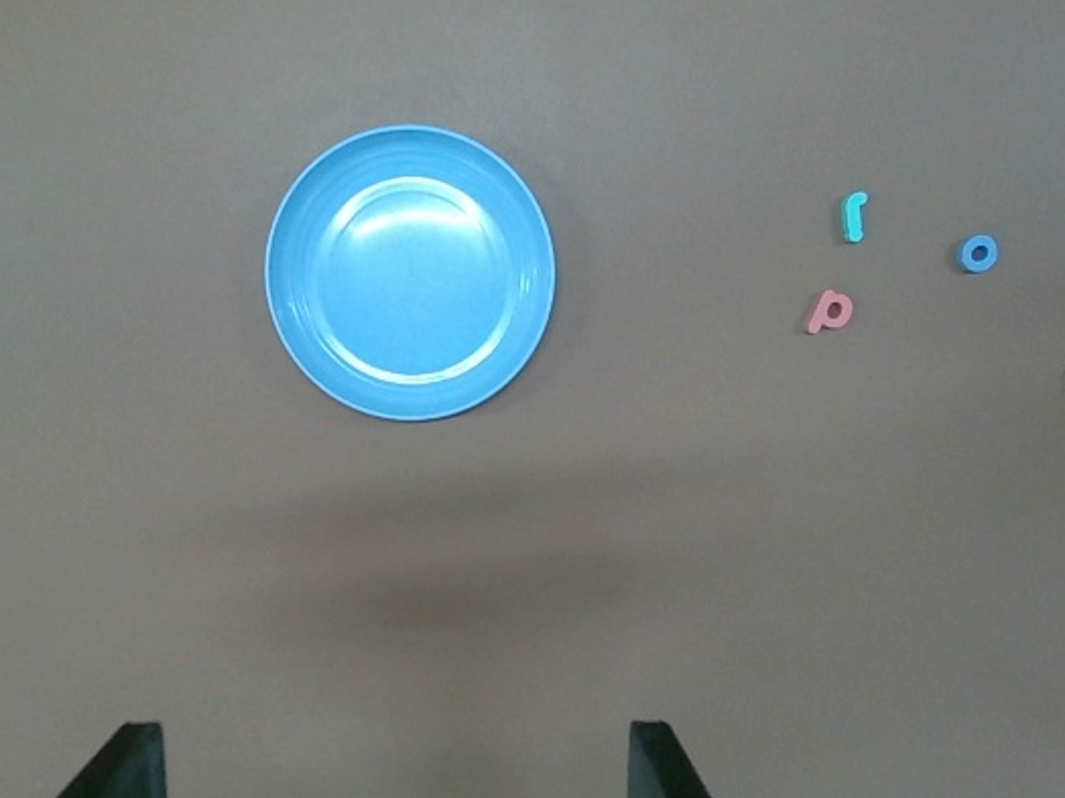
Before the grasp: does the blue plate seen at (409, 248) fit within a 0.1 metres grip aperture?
no

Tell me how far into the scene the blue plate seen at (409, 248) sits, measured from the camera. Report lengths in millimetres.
The camera is 552 millimetres from the blue plate seen at (409, 248).

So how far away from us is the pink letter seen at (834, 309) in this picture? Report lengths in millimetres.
Approximately 560 millimetres.

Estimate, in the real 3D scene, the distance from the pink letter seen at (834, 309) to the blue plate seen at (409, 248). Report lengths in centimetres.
30.6 centimetres

